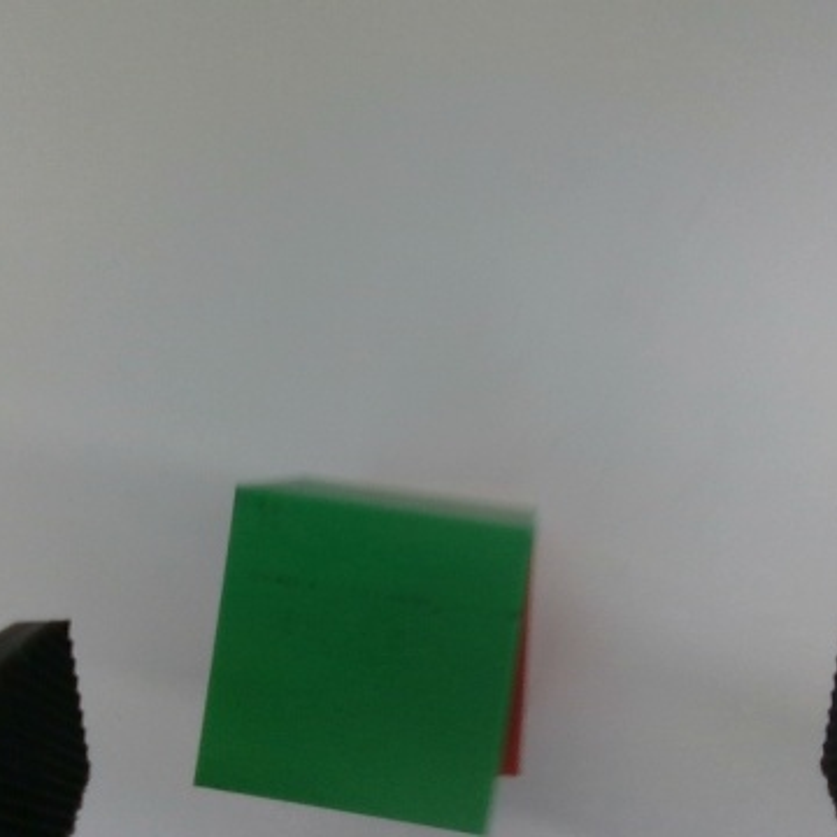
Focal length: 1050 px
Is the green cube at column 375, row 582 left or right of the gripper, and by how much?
About 1.2 cm left.
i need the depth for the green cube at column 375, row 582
Estimated at 16.2 cm.
